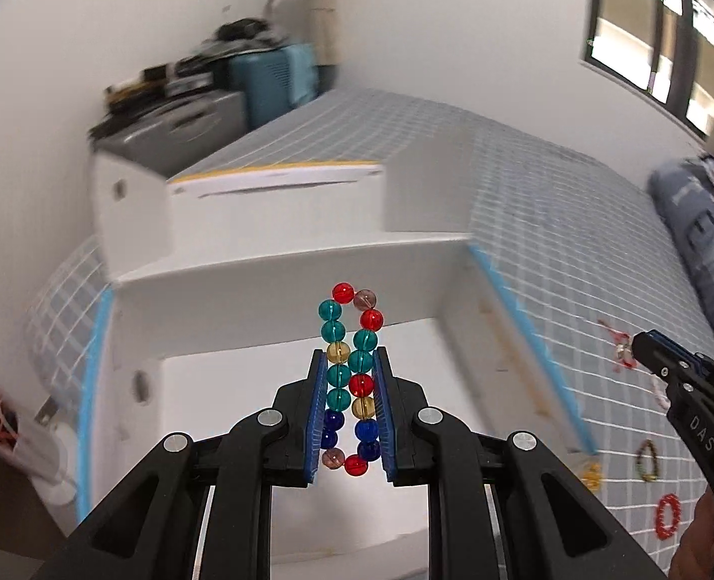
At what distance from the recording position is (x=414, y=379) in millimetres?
307

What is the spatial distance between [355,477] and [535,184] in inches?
33.92

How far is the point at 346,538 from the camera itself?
19.6 centimetres

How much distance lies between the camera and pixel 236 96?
0.740 meters

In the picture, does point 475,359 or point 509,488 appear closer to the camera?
point 509,488

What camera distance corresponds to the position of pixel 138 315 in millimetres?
230

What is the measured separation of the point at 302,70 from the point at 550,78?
0.926 metres

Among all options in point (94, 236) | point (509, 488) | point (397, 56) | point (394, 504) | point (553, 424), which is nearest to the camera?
point (509, 488)

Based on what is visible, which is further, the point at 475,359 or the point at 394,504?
the point at 475,359

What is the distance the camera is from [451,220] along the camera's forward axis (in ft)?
1.021

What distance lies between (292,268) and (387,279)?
3.64 inches

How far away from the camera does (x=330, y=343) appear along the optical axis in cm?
12.5

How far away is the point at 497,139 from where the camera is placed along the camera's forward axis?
88.6 centimetres

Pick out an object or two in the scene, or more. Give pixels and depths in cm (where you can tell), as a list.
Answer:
- open white box (270, 278): 25.0 cm
- multicoloured bead bracelet (350, 377)
- red bead bracelet (668, 515)

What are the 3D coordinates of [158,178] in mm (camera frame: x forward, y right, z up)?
(342, -273, 154)

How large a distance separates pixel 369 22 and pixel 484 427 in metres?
1.339

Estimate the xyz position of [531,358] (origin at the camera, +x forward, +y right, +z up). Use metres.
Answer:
(0.212, 0.138, -0.054)

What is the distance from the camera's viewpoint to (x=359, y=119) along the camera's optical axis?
0.887 metres
